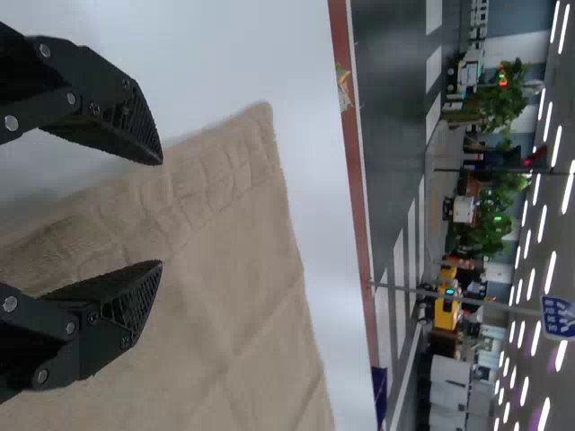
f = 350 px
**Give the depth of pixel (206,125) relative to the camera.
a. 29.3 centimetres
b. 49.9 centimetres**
a. 29.3 centimetres

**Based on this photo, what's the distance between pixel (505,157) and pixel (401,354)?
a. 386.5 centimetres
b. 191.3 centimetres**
a. 386.5 centimetres

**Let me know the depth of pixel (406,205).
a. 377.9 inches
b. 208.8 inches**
b. 208.8 inches

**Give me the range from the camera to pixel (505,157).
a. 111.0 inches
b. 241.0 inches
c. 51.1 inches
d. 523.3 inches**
b. 241.0 inches

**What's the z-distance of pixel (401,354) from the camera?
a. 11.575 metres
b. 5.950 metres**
b. 5.950 metres

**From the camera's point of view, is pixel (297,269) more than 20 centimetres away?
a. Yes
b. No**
a. Yes

